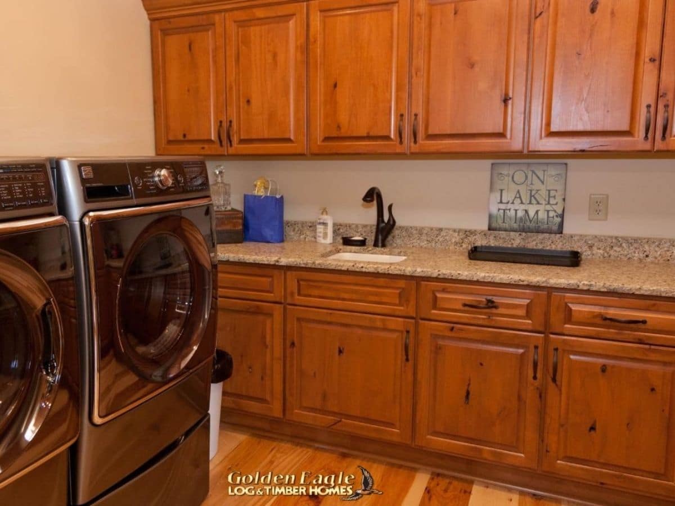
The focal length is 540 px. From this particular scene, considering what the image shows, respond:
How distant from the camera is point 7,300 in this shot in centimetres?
113

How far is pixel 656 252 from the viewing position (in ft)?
7.40

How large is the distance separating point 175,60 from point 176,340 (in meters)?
1.65

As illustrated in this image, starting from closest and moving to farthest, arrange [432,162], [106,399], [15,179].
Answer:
[15,179] < [106,399] < [432,162]

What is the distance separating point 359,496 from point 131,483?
0.87 metres

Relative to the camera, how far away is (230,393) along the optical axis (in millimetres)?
2467

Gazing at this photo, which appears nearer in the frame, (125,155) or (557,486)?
(557,486)

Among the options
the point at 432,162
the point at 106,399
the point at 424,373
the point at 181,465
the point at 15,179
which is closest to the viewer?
the point at 15,179

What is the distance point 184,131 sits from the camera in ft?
9.05

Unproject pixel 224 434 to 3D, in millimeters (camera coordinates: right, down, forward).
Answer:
(-521, 833, 2467)

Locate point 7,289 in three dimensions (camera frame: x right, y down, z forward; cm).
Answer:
(-69, 8, 111)

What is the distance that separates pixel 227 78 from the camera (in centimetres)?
262

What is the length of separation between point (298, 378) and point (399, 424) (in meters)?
0.47

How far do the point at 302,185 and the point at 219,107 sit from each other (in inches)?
22.7

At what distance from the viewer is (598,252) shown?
235 cm

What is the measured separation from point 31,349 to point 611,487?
1.91 metres

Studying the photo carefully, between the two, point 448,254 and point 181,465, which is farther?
point 448,254

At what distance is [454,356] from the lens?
2053 millimetres

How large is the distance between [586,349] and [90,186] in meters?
1.65

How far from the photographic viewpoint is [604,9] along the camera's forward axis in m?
1.97

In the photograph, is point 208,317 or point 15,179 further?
point 208,317

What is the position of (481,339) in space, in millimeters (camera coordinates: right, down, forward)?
(538, 325, 2010)

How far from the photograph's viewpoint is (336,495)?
202 cm
